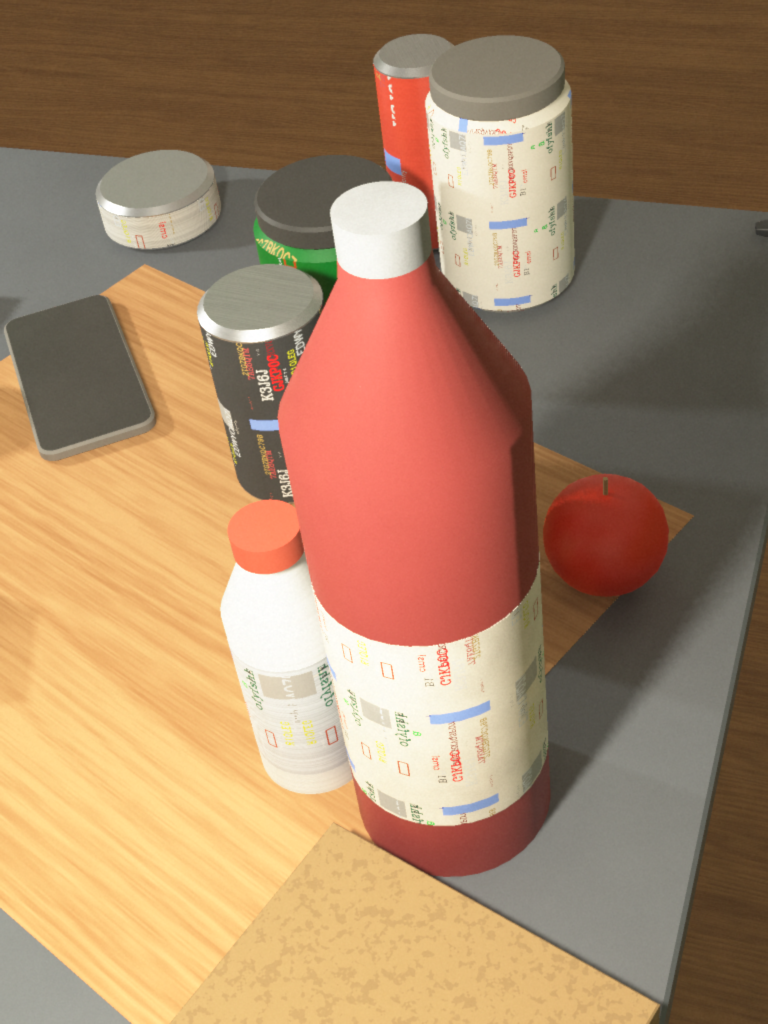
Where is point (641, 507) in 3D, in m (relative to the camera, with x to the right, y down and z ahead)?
(0.126, -0.002, 0.696)

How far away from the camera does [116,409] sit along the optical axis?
0.868 metres

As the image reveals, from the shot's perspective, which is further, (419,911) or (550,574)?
(550,574)

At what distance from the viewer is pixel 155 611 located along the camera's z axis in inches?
29.73

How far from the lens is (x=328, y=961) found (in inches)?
22.55

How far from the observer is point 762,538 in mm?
747

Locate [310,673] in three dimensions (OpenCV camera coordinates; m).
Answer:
(-0.031, 0.068, 0.603)

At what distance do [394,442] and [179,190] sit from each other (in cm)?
59.1

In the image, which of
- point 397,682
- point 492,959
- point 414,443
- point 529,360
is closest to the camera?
point 414,443

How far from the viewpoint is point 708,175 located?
2339 millimetres

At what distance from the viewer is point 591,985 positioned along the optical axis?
553 millimetres

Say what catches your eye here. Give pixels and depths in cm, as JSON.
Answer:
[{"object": "phone", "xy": [78, 378], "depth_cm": 89.5}]

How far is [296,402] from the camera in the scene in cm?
47.7

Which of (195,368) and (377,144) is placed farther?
(377,144)

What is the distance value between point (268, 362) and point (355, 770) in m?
0.227

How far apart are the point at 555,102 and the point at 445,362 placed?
0.424 meters

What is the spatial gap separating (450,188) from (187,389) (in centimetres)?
20.3

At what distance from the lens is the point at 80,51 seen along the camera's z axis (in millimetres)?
2922
